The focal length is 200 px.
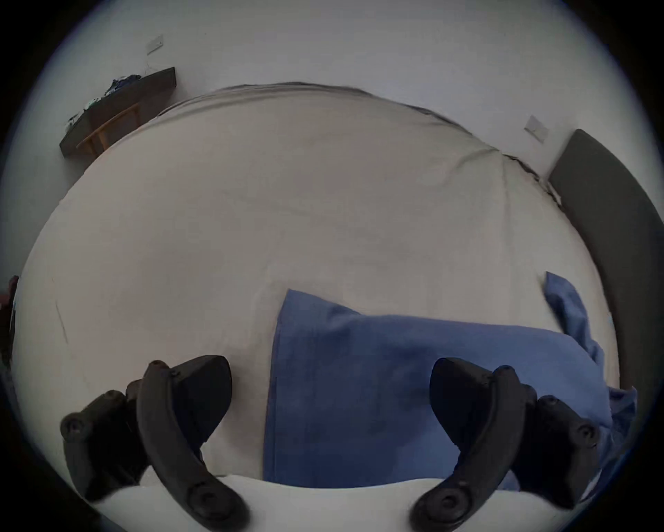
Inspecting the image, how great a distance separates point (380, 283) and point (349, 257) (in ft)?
0.083

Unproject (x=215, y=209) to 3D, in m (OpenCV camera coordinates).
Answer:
(-0.091, -0.045, 0.131)

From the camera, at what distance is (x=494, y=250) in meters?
0.152

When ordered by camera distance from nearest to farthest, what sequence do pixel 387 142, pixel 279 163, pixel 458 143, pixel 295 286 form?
pixel 295 286
pixel 279 163
pixel 387 142
pixel 458 143

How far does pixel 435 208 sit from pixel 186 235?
21.3 centimetres

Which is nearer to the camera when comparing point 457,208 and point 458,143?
point 457,208

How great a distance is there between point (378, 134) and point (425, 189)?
0.154 metres

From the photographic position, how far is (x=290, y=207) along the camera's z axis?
14.0cm

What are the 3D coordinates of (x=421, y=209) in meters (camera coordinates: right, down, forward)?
(0.080, -0.052, 0.162)

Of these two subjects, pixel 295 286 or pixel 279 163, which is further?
pixel 279 163

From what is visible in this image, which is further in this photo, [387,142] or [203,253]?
[387,142]

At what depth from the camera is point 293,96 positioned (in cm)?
37.6

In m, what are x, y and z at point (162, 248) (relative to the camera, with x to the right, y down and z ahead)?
(-0.122, -0.013, 0.106)

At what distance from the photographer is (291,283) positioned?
108 millimetres

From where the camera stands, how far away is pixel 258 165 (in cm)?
16.9

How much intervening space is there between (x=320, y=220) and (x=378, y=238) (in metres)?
0.043

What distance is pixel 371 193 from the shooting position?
0.163 metres

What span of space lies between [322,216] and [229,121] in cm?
29.7

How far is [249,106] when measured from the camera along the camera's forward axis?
30.5cm

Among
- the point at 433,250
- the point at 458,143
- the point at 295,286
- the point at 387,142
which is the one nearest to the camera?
the point at 295,286

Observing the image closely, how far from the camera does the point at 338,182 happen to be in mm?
166

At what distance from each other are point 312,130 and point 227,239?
0.214 metres

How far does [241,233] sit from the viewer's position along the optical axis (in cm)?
12.2
